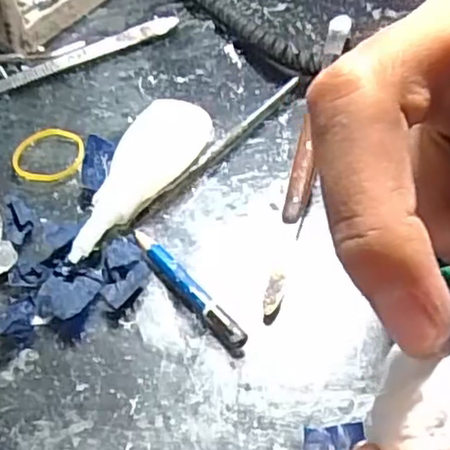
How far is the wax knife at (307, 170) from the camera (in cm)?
29.4
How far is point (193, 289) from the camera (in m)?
0.26
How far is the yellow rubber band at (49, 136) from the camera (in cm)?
30.5
